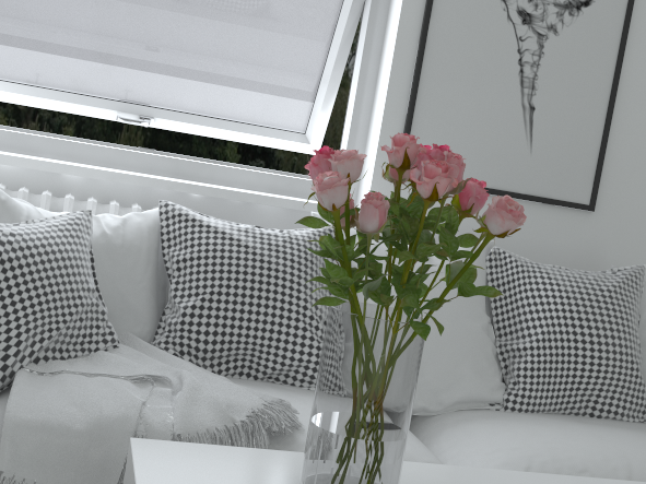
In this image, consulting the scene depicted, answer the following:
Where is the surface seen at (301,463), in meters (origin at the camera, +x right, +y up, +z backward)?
(-0.04, -0.39, -1.72)

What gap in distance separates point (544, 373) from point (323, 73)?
4.54 feet

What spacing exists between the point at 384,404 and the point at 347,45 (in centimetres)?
208

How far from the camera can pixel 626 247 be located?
133 inches

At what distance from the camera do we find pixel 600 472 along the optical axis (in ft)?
7.57

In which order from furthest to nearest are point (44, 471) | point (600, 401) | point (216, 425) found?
point (600, 401) → point (216, 425) → point (44, 471)

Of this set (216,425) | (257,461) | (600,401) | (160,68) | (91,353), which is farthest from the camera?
(160,68)

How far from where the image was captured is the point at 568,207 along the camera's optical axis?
328cm

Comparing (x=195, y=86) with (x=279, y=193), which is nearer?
(x=279, y=193)

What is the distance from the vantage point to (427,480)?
1742 millimetres

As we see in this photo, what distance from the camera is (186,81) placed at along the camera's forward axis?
341cm

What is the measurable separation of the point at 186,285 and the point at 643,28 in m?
1.83

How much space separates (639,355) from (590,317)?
20cm

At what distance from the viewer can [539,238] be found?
3.29 metres

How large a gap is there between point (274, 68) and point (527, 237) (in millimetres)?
1059

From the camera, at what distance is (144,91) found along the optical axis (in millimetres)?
3415

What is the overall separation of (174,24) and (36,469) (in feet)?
5.98

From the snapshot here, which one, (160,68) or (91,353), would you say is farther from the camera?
(160,68)

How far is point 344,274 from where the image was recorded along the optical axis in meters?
1.46

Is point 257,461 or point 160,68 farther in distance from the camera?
point 160,68

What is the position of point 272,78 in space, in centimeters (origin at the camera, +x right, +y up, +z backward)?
(-18, 58, -344)

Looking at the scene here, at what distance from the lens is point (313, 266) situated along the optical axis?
2.64m

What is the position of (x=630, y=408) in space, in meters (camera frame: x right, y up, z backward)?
(0.88, -0.47, -2.74)
